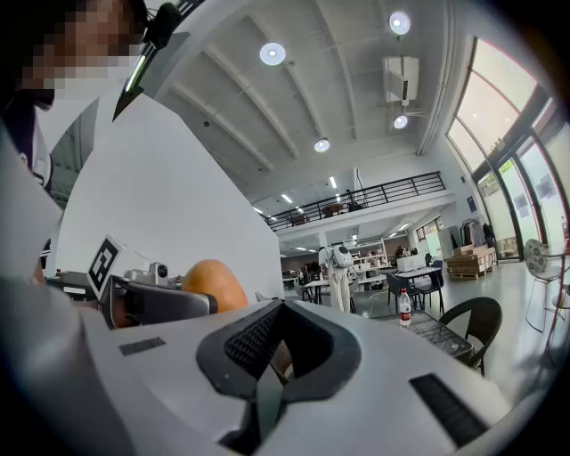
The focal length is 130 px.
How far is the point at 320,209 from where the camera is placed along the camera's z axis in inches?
198.11

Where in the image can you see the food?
(215,282)

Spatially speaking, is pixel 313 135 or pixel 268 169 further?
pixel 268 169

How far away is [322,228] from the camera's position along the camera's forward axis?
4585mm

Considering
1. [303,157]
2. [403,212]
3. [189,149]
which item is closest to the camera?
[189,149]

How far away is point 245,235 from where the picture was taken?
2320 mm

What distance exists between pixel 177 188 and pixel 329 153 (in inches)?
219.53

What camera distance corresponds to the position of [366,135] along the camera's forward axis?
4.099 meters

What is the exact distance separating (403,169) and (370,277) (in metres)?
4.180

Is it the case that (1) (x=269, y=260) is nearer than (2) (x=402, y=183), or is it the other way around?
(1) (x=269, y=260)

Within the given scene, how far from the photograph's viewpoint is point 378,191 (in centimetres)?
418.7

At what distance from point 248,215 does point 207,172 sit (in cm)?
106.8

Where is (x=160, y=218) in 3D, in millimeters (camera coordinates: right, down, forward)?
(-1208, -134, 1038)

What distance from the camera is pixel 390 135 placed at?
12.722ft

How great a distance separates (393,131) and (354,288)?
5917mm

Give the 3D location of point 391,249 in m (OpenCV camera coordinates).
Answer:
(5.926, 0.970, 6.311)

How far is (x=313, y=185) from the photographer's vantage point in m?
6.375

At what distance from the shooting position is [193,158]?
5.144ft
